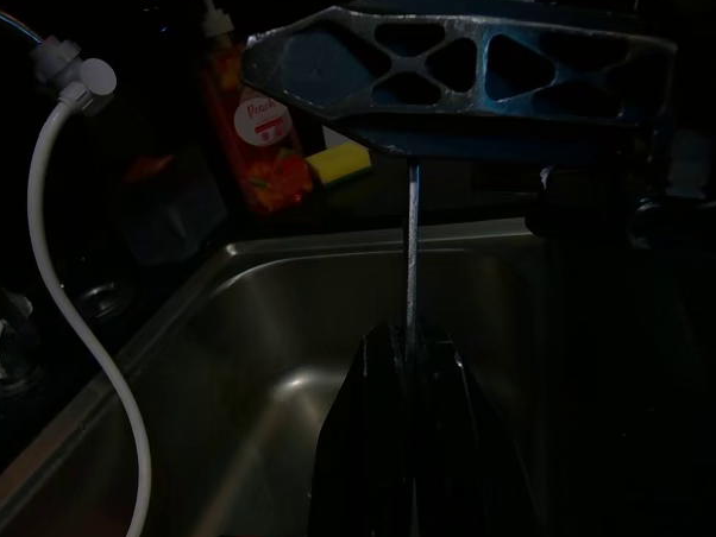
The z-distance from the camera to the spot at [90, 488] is 397 mm.
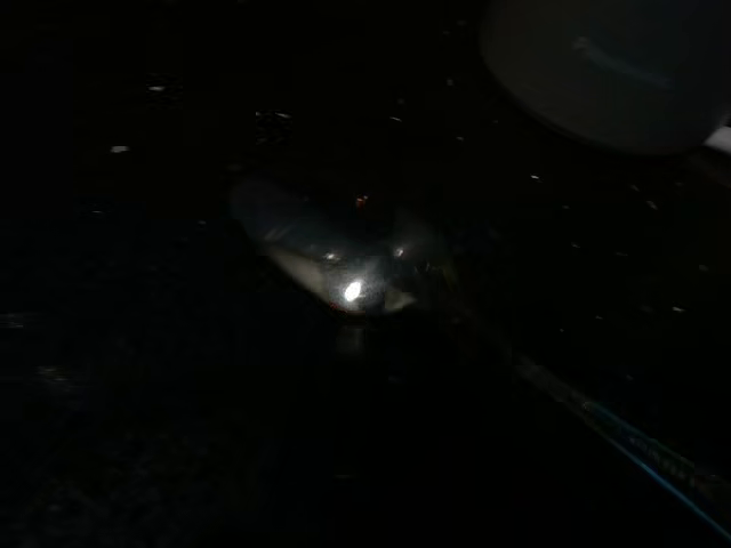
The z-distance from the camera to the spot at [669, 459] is 94 mm.
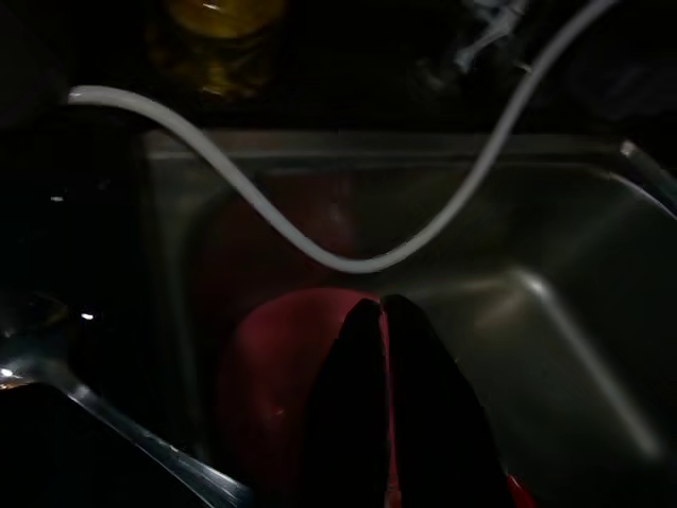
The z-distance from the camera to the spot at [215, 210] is 276 mm.
